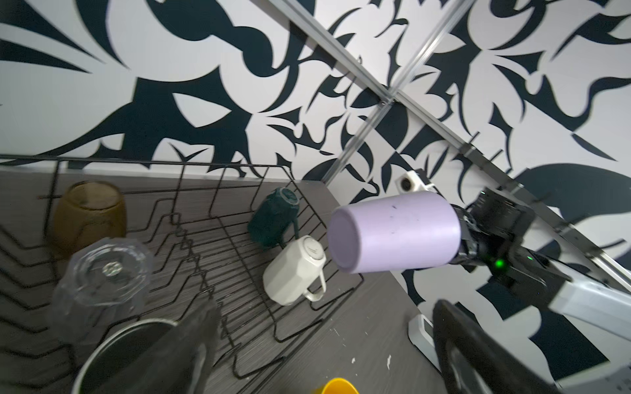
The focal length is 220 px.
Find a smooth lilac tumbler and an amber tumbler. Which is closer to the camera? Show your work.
Smooth lilac tumbler: at (399, 231), depth ≈ 21.1 cm
Amber tumbler: at (90, 212), depth ≈ 25.8 cm
Compare the depths: 21.1 < 25.8
Closer to the camera: smooth lilac tumbler
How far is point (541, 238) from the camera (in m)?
0.614
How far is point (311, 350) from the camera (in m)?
0.416
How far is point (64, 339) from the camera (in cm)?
22.5
